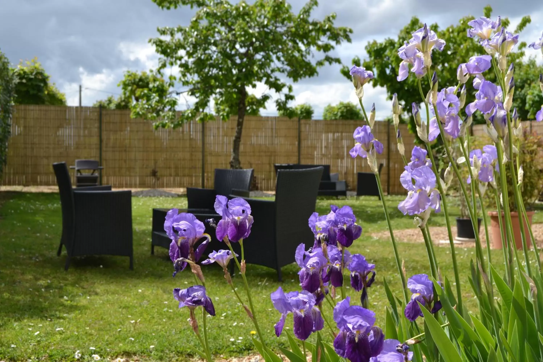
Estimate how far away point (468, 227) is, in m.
6.11
